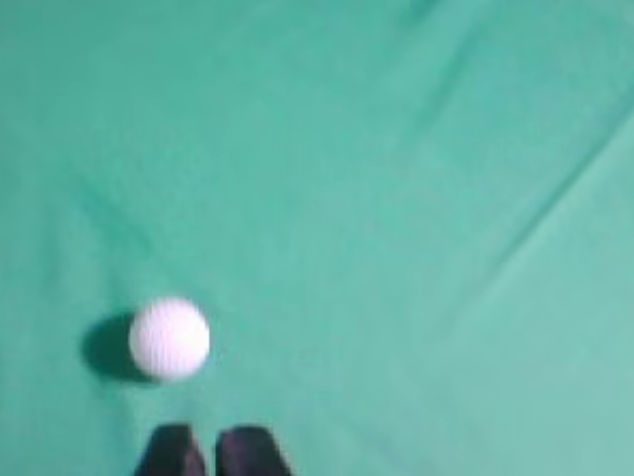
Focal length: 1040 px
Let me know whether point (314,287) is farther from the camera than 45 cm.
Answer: Yes
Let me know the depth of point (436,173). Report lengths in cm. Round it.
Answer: Around 62 cm
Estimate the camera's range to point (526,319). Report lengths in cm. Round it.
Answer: Around 58 cm
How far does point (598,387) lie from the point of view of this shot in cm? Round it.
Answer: Around 57 cm
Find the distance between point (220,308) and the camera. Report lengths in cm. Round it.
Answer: Around 57 cm
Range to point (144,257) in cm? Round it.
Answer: Around 58 cm
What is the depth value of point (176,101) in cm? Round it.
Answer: Around 63 cm
